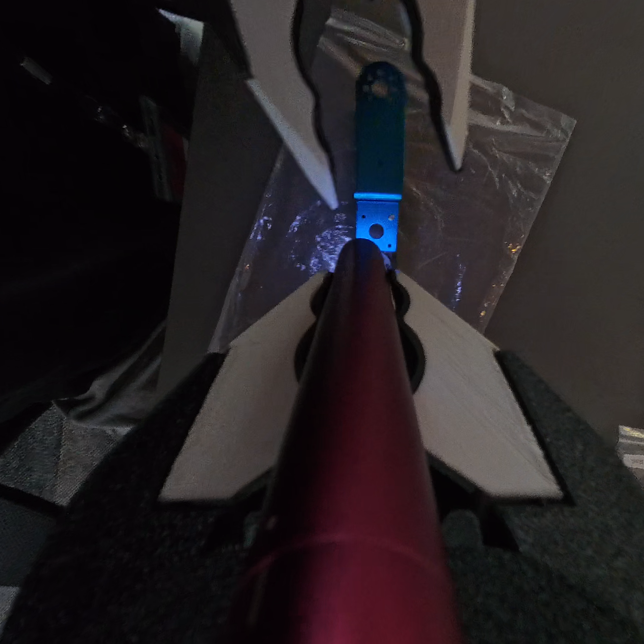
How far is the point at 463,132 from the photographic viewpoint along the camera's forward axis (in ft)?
0.534

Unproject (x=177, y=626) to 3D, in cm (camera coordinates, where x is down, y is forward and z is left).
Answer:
(3.6, 4.8, 1.7)

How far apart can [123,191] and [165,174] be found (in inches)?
1.62

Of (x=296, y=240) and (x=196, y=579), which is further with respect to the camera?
(x=296, y=240)

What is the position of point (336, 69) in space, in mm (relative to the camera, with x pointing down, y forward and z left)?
(-160, 239, -11)

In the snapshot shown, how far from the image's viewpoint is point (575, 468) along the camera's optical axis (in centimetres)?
6.3

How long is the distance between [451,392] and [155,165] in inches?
11.81

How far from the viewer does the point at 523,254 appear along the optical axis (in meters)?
0.252

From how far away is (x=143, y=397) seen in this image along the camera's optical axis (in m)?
0.445

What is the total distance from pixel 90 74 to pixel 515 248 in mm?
285

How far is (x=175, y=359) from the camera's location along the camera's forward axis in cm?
27.1

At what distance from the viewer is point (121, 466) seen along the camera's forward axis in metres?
0.073

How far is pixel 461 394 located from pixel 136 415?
44.7 centimetres

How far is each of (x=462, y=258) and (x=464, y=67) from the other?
5.09 inches

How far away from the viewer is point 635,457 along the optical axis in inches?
10.49

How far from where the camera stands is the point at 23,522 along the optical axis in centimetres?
37.8

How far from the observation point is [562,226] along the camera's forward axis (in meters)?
0.249

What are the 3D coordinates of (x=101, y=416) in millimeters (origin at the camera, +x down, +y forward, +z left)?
(103, 453, 237)

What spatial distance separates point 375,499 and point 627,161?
1.023 feet
